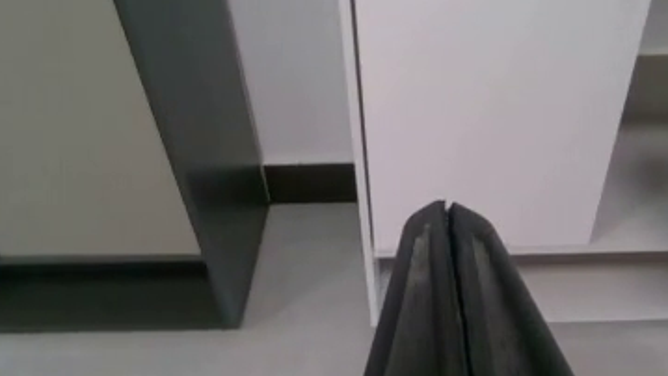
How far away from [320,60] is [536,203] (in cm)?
34.2

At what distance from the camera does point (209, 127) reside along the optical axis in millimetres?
678

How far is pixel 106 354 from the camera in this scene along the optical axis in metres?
0.732

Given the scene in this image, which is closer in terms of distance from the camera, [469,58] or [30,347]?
[469,58]

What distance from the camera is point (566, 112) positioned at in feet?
1.710

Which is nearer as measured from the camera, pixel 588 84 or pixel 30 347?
pixel 588 84

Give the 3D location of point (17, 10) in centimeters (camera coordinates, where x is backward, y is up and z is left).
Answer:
(-51.5, 13.6, 24.4)

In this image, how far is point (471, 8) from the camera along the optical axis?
476 mm

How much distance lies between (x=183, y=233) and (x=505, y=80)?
1.166 ft

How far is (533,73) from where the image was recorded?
50.3 cm

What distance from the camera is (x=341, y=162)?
2.861ft

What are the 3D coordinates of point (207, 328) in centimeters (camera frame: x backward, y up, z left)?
(-74.0, -17.1, 15.1)

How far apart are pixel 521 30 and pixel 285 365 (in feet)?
1.445

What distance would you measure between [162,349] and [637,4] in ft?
2.011

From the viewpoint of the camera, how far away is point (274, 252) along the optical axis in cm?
83.6

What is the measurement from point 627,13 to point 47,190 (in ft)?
1.800

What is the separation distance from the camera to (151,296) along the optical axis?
0.769m

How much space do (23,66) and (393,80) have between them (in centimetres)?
30.8

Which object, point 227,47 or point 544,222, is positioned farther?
point 227,47

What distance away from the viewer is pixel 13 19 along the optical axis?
0.520m

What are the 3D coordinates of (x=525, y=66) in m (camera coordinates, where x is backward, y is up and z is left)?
(-0.501, 0.101, -0.160)
